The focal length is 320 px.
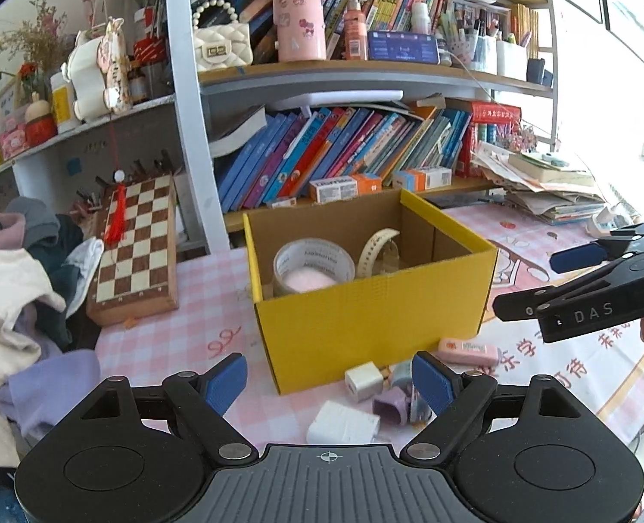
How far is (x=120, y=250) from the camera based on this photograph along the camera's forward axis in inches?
17.42

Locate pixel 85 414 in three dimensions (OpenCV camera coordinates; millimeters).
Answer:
(-67, 41, 64)

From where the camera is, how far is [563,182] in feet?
1.840

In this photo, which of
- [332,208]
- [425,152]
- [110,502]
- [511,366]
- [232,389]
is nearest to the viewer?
[110,502]

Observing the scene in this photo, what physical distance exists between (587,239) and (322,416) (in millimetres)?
679

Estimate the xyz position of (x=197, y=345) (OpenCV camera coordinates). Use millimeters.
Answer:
(-157, 103, 373)

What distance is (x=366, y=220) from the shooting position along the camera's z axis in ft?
1.538

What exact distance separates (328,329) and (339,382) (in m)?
0.075

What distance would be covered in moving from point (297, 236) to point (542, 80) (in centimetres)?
77.5

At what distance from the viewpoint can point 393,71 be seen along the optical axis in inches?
23.63

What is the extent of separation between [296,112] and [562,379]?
63.9 cm

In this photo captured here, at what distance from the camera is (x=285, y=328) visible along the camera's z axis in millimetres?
260

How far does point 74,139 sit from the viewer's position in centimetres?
61.7

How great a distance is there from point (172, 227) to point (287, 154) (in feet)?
0.903

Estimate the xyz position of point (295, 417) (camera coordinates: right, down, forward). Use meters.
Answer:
(-0.026, 0.146, 0.276)

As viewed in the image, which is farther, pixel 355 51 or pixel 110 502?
pixel 355 51

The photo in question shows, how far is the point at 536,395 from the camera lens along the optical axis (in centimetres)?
7.0

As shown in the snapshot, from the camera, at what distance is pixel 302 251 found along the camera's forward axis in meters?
0.355

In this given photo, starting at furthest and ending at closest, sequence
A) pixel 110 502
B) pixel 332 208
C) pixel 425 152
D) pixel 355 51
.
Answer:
1. pixel 425 152
2. pixel 355 51
3. pixel 332 208
4. pixel 110 502

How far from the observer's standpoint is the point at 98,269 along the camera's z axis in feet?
1.373

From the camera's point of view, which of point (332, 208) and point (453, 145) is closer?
point (332, 208)

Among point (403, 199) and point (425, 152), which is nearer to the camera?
point (403, 199)

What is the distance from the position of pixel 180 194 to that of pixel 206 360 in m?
0.378
